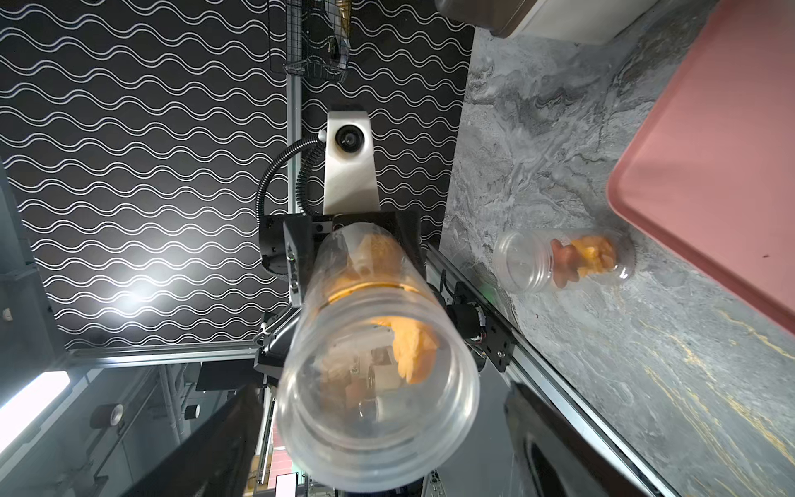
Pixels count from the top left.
### quick check: the pink tray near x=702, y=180 left or right of the tool tip
Right

### Please tell me the depth of the pink tray as seen from the camera.
About 24.0 centimetres

